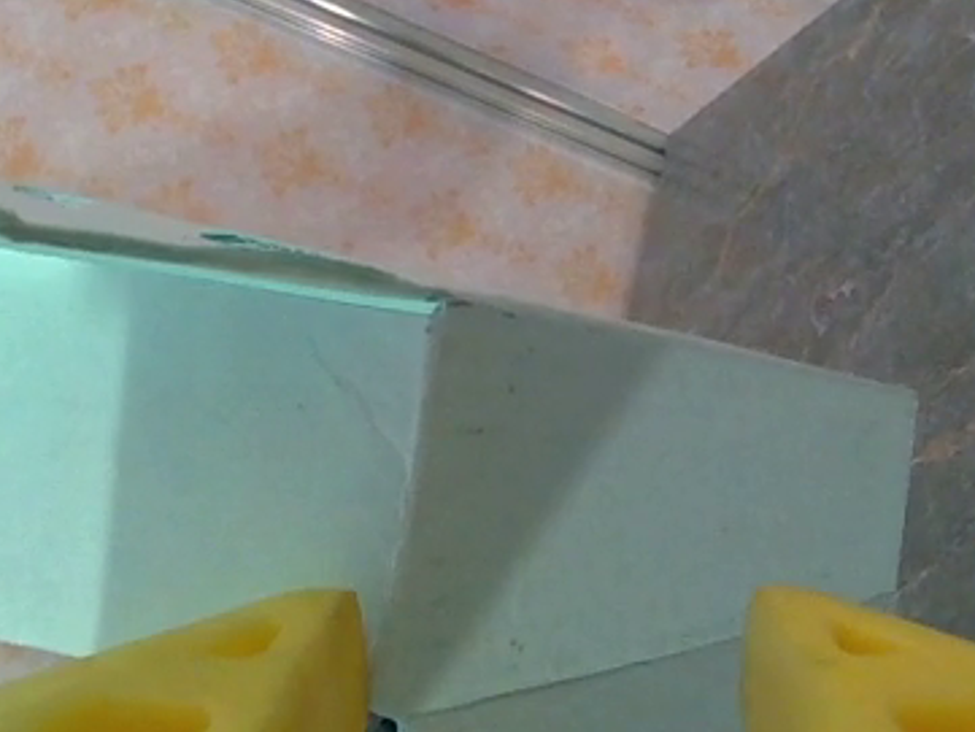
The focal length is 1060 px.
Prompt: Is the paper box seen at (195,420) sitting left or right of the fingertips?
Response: Going by the photo, left.

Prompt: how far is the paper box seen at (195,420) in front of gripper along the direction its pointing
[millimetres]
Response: The paper box seen at (195,420) is 14 millimetres ahead.

